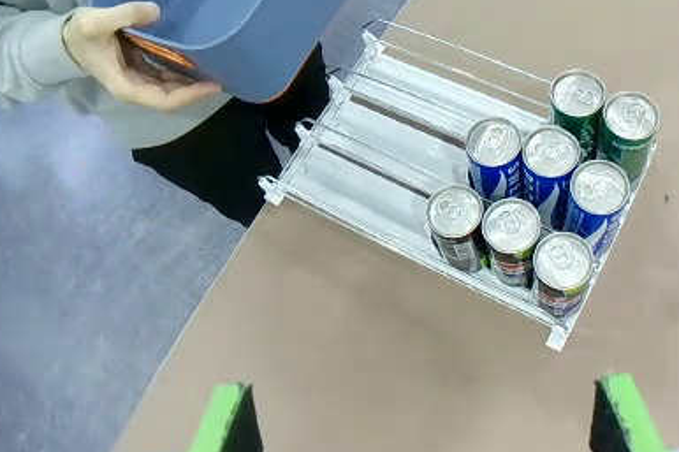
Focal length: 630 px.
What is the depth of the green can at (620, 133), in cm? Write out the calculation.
Actual size ~ 4.9 cm
Edges: (601, 128), (652, 143)
Apparent size = sqrt((652 - 601)**2 + (143 - 128)**2) = 53 px
Depth = focal length * actual size / apparent size = 630 * 4.9 / 53 = 58.2 cm
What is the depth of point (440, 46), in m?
0.784
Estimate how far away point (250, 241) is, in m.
0.716
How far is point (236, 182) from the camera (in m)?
0.931
